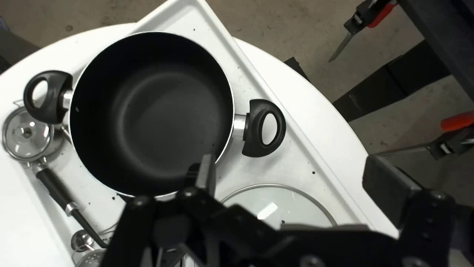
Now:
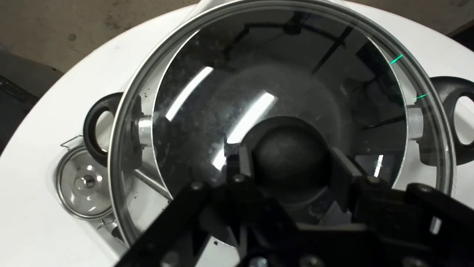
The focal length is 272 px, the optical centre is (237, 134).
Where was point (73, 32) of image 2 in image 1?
[71, 24]
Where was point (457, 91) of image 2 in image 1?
[265, 109]
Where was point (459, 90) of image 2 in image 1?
[266, 108]
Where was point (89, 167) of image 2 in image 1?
[32, 124]
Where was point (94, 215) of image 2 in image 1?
[24, 158]
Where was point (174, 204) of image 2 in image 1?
on the gripper
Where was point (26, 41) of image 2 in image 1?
[27, 23]
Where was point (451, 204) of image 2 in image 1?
on the gripper
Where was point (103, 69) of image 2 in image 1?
[63, 55]
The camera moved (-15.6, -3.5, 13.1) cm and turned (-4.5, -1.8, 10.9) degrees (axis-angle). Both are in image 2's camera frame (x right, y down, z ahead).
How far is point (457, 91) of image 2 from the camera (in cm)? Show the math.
Match in image 1: (265, 109)
Lens distortion: small
Without the rotation = (265, 109) rotated by (4.5, 1.8, -10.9) degrees = (267, 81)
Parallax in x = 267 − 457 = -190 px
Pixels from centre = 267 − 237 = 30 px
Depth = (focal length × move right − pixels from centre × move ahead) / parallax = (272 × (-15.6) − 30 × 13.1) / (-190) = (-4243.2 − 393) / (-190) = -4636.2 / (-190) = 24.4 cm
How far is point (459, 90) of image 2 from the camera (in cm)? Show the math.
Match in image 1: (266, 108)
Lens distortion: small
Without the rotation = (266, 108) rotated by (4.5, 1.8, -10.9) degrees = (267, 80)
Parallax in x = 267 − 459 = -192 px
Pixels from centre = 267 − 237 = 30 px
Depth = (focal length × move right − pixels from centre × move ahead) / parallax = (272 × (-15.6) − 30 × 13.1) / (-192) = (-4243.2 − 393) / (-192) = -4636.2 / (-192) = 24.1 cm
